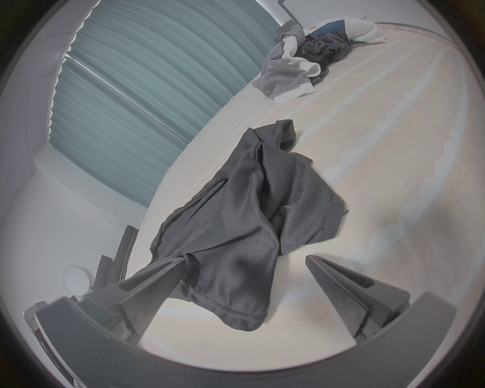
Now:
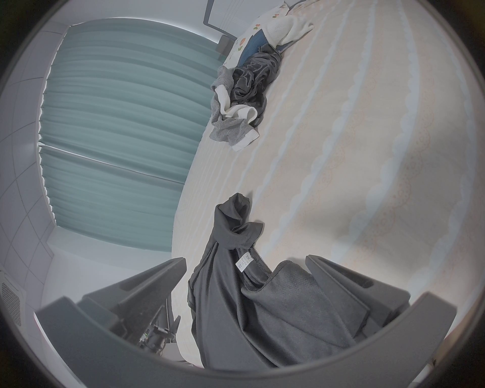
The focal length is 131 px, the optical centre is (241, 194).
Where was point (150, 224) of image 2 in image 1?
[139, 172]
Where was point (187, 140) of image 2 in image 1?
[211, 102]
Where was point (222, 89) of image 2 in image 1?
[292, 39]
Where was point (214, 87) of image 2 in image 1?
[283, 36]
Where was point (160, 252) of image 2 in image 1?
[137, 205]
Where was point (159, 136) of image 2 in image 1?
[185, 87]
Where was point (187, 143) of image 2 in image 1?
[209, 105]
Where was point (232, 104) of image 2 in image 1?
[296, 55]
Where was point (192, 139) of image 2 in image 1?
[216, 103]
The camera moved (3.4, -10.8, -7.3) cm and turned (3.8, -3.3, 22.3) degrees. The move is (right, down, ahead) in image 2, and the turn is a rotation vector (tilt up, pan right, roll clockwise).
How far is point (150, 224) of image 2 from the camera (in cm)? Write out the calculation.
Same point in image 1: (139, 172)
Lens distortion: too large to triangulate
Estimated depth ≈ 185.7 cm
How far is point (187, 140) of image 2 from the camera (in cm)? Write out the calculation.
Same point in image 1: (211, 102)
Lens distortion: too large to triangulate
Estimated depth ≈ 141.1 cm
